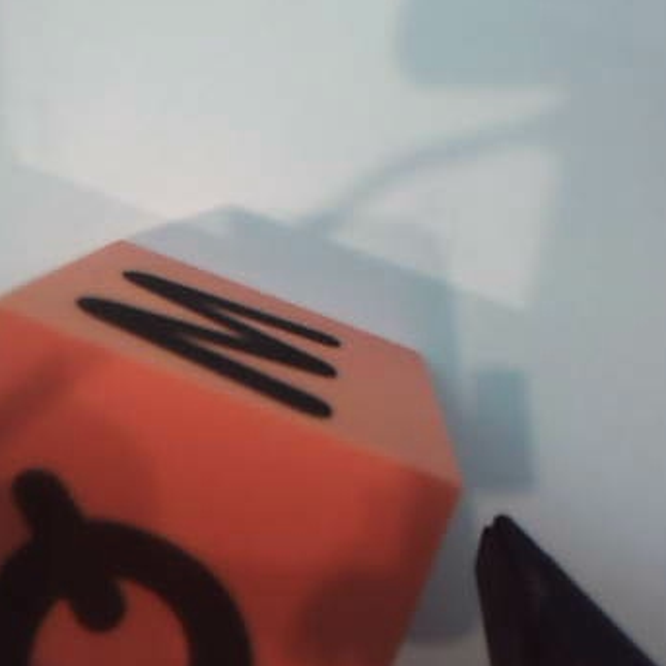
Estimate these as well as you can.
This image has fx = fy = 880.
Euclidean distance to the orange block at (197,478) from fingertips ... 1.2cm
